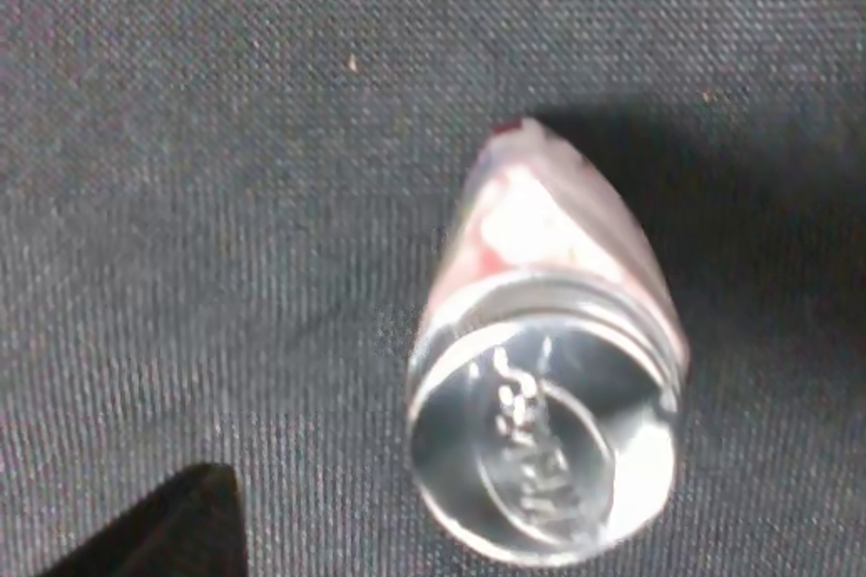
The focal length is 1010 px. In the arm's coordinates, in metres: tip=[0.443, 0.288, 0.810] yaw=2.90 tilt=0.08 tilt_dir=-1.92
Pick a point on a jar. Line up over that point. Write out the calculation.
Jar: pixel (545, 380)
Where the gripper would land: (571, 531)
Error right in the image: about -0.003 m
Error up in the image: about 0.021 m
Image right, in the arm's axes = (cos(yaw), sin(yaw)) = (cos(2.90), sin(2.90)) = (-0.971, 0.239)
Image up, in the arm's axes = (-sin(yaw), cos(yaw)) = (-0.239, -0.971)
Move = error right * image right + error up * image up = -0.003 * (-0.971, 0.239) + 0.021 * (-0.239, -0.971) = (-0.002, -0.021) m
New position = tip + move = (0.443, 0.288) + (-0.002, -0.021) = (0.441, 0.267) m
Distance to move = sqrt((-0.002)^2 + (-0.021)^2) = 0.021 m
Lined up to begin with (within 0.02 m)? 0.021 >= 0.02, so no
